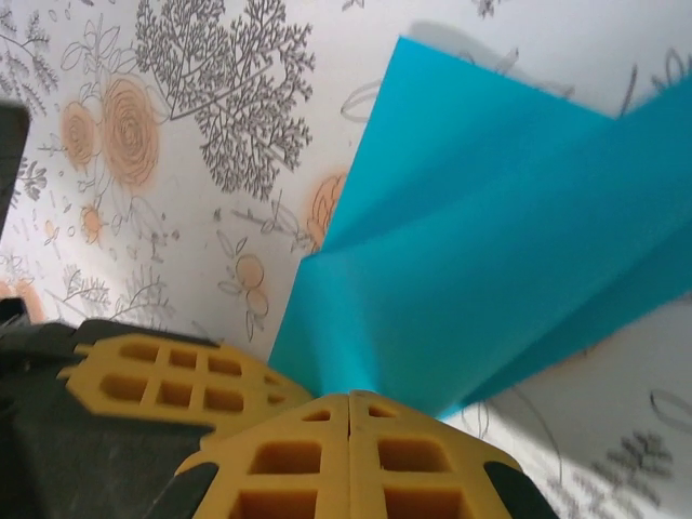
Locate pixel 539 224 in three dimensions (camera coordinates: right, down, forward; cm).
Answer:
(3.6, -0.6, 7.9)

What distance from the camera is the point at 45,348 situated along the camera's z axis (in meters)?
0.105

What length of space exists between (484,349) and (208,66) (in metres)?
0.112

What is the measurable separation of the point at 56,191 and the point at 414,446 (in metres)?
0.215

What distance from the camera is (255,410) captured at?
0.107 metres

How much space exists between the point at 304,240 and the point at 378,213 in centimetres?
2.7

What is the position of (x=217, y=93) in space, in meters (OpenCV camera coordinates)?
(-0.039, -0.050, 0.128)

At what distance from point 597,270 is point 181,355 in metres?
0.108

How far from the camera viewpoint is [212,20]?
12.3cm

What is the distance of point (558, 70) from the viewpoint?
0.076 meters

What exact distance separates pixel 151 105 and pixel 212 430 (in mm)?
114

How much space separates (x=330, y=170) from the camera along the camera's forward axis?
10.9cm

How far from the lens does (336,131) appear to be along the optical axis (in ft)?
0.346

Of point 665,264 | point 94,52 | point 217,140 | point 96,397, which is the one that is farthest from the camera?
point 94,52

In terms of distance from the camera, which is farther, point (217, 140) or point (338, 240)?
point (217, 140)

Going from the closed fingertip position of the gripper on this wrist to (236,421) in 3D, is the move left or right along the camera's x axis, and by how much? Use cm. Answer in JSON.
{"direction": "left", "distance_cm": 2.7}

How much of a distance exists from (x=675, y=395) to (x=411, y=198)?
0.061m

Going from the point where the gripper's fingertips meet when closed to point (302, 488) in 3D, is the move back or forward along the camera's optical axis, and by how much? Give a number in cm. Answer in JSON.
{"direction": "back", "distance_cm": 3.4}

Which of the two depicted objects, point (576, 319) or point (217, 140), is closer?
point (576, 319)

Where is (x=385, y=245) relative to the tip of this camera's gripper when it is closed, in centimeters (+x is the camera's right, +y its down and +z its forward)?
(0.8, -3.7, 0.7)

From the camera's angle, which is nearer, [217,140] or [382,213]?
[382,213]

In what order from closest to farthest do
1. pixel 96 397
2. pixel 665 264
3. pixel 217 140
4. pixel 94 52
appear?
pixel 665 264 → pixel 96 397 → pixel 217 140 → pixel 94 52

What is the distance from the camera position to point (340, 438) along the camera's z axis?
71 millimetres

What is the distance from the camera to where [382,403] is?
8.4 cm

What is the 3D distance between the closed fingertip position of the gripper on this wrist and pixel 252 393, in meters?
0.034

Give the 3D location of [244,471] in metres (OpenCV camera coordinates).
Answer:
(-0.015, 0.031, 0.062)

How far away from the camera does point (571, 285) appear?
3.08 inches
